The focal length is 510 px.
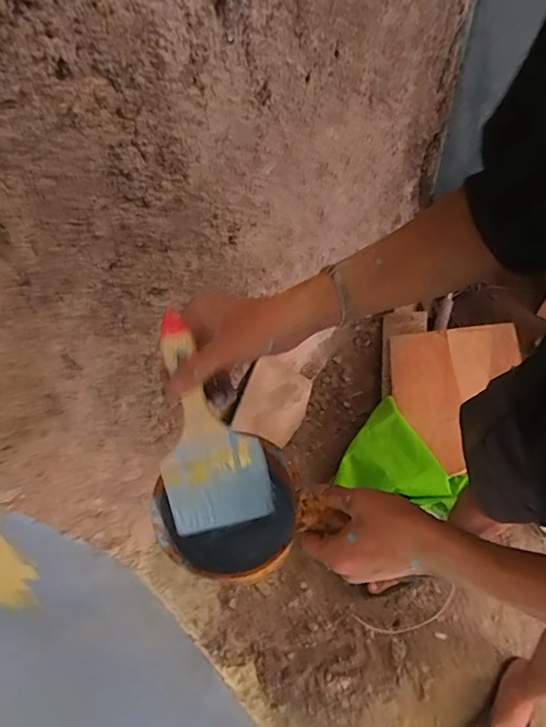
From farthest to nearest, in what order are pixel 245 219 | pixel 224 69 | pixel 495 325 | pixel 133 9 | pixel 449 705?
pixel 495 325
pixel 449 705
pixel 245 219
pixel 224 69
pixel 133 9

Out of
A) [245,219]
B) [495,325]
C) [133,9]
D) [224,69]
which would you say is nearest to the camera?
[133,9]

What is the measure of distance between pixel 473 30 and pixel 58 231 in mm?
1329

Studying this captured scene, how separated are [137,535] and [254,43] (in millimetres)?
1011

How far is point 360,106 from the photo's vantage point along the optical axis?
110.1cm

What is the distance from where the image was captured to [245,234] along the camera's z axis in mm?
959

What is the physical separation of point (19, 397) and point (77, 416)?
0.481ft

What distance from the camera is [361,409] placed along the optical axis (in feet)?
5.00

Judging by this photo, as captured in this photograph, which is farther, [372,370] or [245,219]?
[372,370]

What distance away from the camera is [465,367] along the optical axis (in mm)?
1509

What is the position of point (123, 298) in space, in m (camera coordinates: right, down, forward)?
(-0.214, -0.093, 0.749)

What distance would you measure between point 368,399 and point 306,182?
713mm

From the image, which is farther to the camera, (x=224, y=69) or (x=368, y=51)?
(x=368, y=51)

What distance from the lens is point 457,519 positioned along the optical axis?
1.01m

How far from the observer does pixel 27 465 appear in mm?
746

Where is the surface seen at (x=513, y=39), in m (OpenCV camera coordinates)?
(0.679, -0.911, 1.470)

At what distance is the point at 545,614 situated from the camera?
34.4 centimetres

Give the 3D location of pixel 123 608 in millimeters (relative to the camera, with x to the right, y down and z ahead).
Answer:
(-336, 554, 1141)

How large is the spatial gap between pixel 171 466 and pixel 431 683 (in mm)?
1061

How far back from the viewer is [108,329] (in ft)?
2.50

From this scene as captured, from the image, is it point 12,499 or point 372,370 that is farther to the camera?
point 372,370

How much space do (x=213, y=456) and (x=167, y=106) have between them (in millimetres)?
434

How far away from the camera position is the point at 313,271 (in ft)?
4.58
